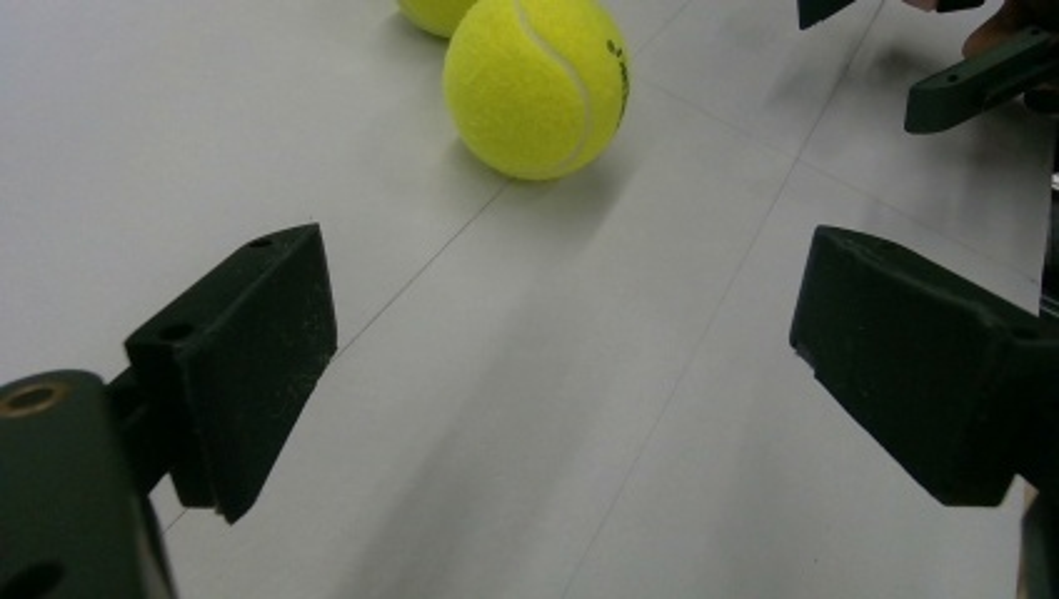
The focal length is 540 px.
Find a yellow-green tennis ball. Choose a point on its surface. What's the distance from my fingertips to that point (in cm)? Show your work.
Where the fingertips would meet: at (553, 276), depth ≈ 10.8 cm
Yellow-green tennis ball: at (535, 61), depth ≈ 16.5 cm
Ahead = object depth - fingertip depth = 16.5 - 10.8 = 5.7 cm
Right of the fingertips ≈ -0.3 cm
Down from the fingertips ≈ -6.8 cm
Distance = √(ahead² + right² + down²) = √(5.7² + (-0.3)² + (-6.8)²) = 8.9 cm
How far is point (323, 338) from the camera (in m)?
0.094
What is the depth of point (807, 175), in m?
0.242
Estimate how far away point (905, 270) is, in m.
0.076
